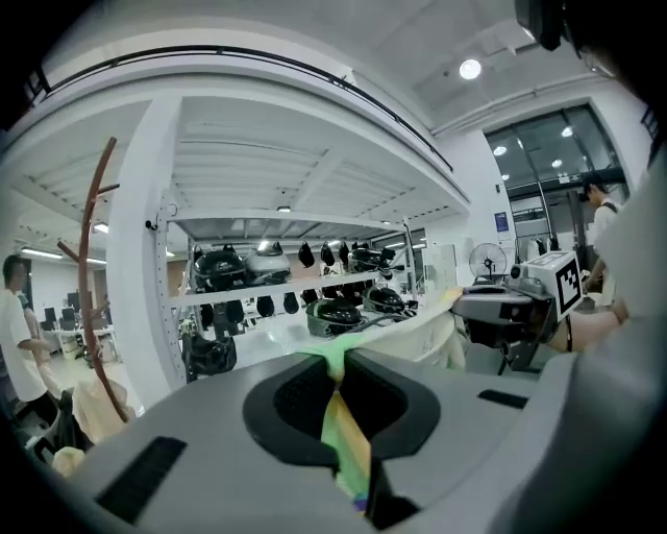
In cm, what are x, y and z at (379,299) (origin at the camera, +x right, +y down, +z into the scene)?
(49.1, 31.4, 155.0)

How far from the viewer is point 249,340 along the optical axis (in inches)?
43.64

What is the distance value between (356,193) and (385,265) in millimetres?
2028

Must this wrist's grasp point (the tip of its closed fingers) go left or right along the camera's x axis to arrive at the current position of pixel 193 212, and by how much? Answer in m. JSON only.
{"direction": "left", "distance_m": 0.716}

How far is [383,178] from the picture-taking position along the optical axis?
7.845 feet

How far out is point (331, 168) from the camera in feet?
5.70

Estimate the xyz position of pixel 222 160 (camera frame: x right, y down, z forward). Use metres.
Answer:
(-1.276, -1.280, 1.416)

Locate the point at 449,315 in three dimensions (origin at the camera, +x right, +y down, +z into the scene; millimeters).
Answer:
(149, 59, 168)

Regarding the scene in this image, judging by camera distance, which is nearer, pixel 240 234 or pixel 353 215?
pixel 240 234

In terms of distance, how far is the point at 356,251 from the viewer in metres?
1.56

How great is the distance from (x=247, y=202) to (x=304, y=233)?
74.09 inches

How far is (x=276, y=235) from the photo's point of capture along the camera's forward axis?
141.5 cm

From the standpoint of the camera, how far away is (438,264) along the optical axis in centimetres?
377.0

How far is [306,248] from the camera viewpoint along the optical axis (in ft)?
5.34

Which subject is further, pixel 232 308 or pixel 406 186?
pixel 406 186

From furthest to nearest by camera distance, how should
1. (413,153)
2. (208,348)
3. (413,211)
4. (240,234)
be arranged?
(413,211)
(413,153)
(240,234)
(208,348)

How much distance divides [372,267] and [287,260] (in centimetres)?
75.9

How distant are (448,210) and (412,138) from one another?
310.0 cm

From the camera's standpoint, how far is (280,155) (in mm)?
1614

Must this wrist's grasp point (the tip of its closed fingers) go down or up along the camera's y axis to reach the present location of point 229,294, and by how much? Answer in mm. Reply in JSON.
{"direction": "down", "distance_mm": 77}

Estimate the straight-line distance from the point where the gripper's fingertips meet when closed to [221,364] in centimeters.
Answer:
90.3

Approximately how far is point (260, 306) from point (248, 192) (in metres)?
1.93

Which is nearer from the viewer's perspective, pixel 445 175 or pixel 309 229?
pixel 309 229

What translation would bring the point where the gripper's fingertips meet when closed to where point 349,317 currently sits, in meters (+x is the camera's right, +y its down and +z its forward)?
(0.127, 0.307, 1.028)

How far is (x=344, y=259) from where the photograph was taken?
1836mm

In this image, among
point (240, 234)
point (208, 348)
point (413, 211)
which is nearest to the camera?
point (208, 348)

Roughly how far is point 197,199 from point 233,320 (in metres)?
2.21
